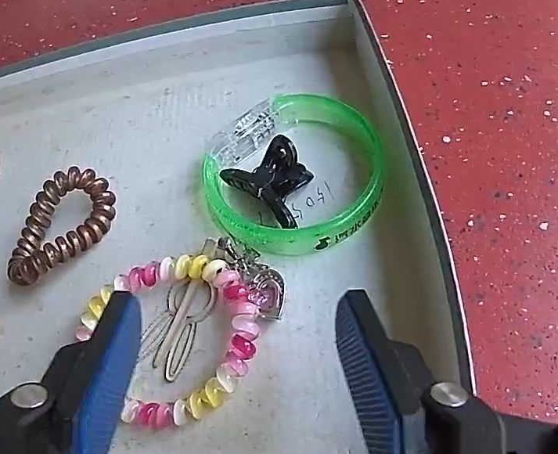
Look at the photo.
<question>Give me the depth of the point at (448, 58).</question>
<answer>Approx. 9.2 inches.</answer>
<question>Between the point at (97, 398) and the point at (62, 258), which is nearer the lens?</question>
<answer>The point at (97, 398).</answer>
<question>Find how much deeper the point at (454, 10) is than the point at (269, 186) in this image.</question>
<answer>Approx. 2.8 inches.</answer>
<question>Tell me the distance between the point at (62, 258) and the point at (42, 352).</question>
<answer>Approx. 1.6 inches.</answer>
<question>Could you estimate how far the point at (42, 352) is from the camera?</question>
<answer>Approx. 7.0 inches.</answer>
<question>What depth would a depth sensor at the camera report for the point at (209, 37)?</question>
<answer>Approx. 9.3 inches.</answer>
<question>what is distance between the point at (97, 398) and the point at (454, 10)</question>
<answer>Approx. 10.8 inches.</answer>
